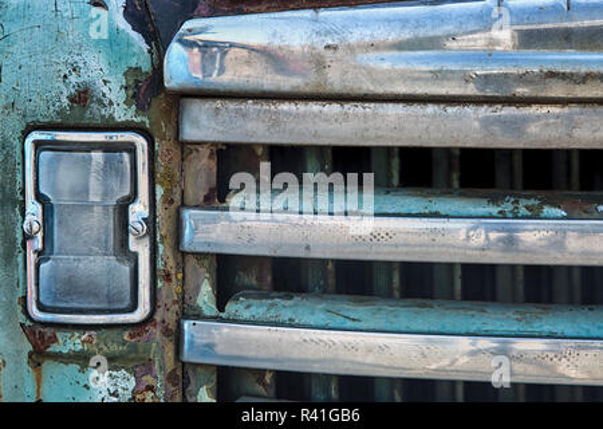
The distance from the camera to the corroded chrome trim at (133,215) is 0.54 m.
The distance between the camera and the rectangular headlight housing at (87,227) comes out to 0.53 m.
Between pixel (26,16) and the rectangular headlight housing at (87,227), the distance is 0.13 m.
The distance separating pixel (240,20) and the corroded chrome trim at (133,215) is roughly 0.13 m.
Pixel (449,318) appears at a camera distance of 0.54 m.
